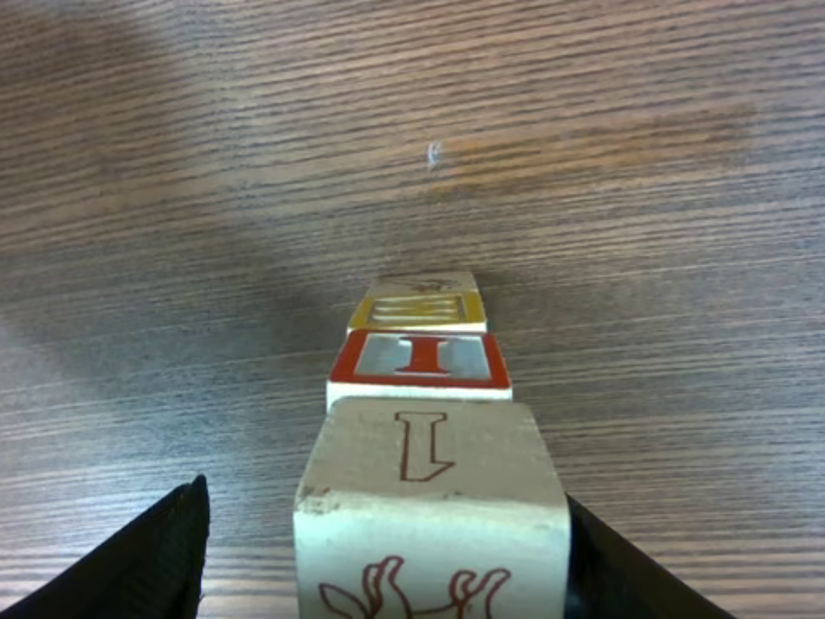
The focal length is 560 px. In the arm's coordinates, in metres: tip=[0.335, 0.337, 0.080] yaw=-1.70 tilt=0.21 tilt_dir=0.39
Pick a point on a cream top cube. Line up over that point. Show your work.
Cream top cube: pixel (427, 490)
Where the gripper would land: (400, 349)
Gap right in the image: about 0.009 m
Gap up in the image: about 0.021 m (as if seen from straight overhead; perspective puts the point's pixel below the landing spot)
Image right, in the arm's axes = (cos(yaw), sin(yaw)) = (cos(-1.70), sin(-1.70)) = (-0.129, -0.992)
Image up, in the arm's axes = (-sin(yaw), cos(yaw)) = (0.992, -0.129)
Move = gap right * image right + gap up * image up = 0.009 * (-0.129, -0.992) + 0.021 * (0.992, -0.129) = (0.020, -0.012) m
Goal = tip + move = (0.335, 0.337) + (0.020, -0.012) = (0.355, 0.325) m
Distance to move = sqrt(0.020^2 + (-0.012)^2) = 0.023 m
Lined up before the move (within 0.02 m)? 0.023 >= 0.02, so no
